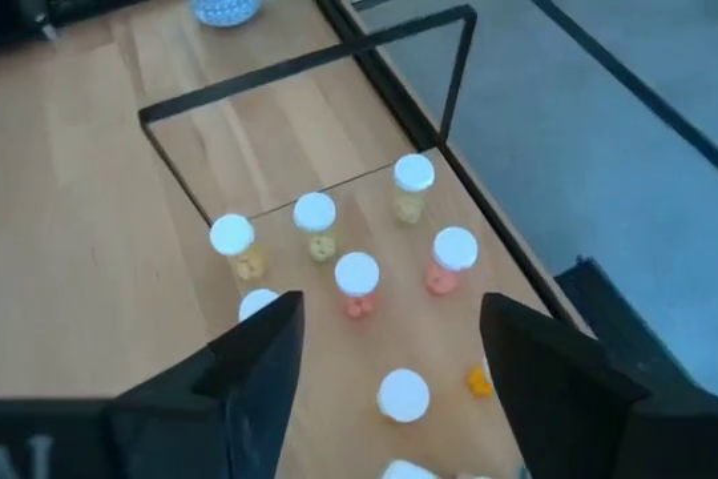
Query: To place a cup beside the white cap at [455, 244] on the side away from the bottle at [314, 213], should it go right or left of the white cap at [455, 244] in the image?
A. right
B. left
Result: A. right
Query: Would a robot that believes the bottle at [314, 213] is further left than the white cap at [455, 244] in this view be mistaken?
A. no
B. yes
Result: A. no
